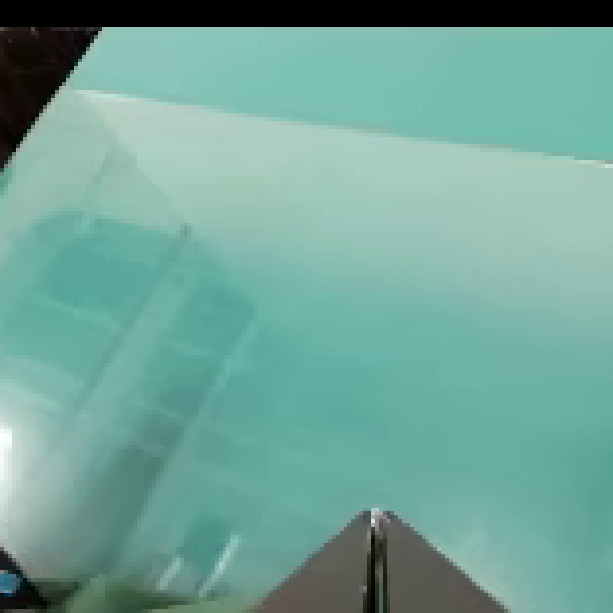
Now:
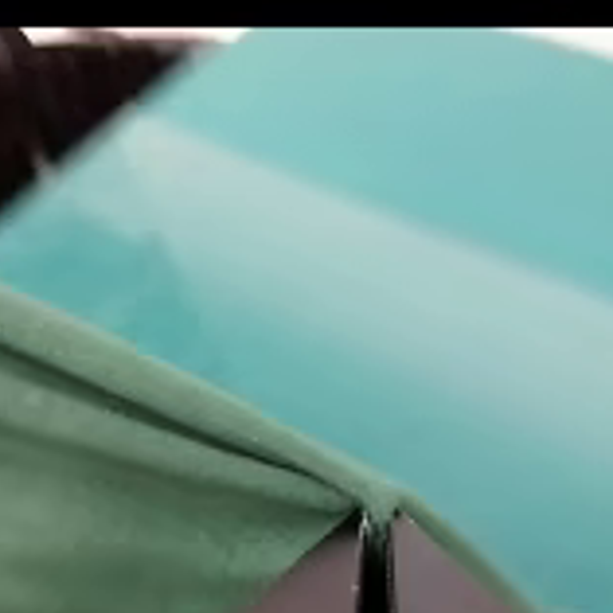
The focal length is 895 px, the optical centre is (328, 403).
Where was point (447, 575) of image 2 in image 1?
on the gripper
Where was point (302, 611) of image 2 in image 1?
on the gripper
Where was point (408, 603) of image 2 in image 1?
on the gripper
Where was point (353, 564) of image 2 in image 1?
on the gripper
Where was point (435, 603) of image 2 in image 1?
on the gripper
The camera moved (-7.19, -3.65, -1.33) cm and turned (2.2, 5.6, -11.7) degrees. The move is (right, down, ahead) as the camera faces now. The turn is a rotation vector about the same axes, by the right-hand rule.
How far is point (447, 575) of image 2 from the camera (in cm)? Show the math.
Same point in image 1: it moves with the camera, so can't triangulate
Estimated depth ≈ 13.3 cm
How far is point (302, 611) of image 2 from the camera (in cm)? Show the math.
Same point in image 1: it moves with the camera, so can't triangulate
Estimated depth ≈ 12.2 cm
